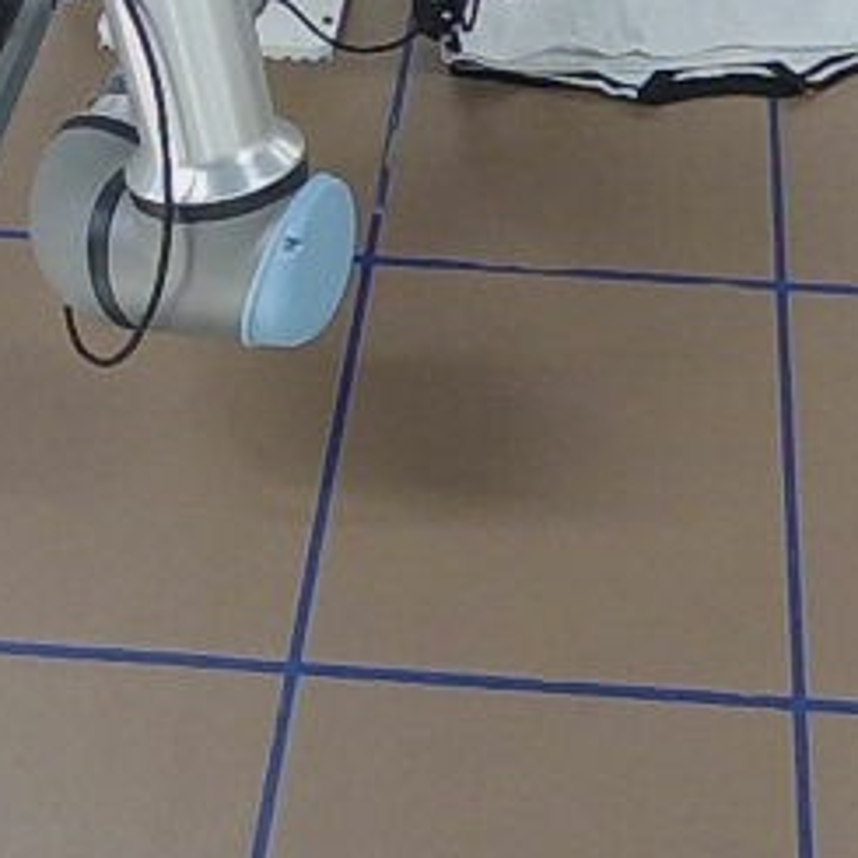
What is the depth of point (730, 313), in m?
1.224
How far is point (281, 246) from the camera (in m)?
0.809
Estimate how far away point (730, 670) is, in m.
1.025
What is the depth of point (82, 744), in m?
0.988
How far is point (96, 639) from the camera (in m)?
1.036
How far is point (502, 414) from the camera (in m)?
1.158
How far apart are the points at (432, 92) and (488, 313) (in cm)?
29.4
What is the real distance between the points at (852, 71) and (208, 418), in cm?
76.8
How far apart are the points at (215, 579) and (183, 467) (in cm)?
11.2
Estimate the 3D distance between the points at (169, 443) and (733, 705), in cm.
53.2
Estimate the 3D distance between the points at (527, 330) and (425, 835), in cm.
45.4
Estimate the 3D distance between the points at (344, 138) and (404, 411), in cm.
33.6
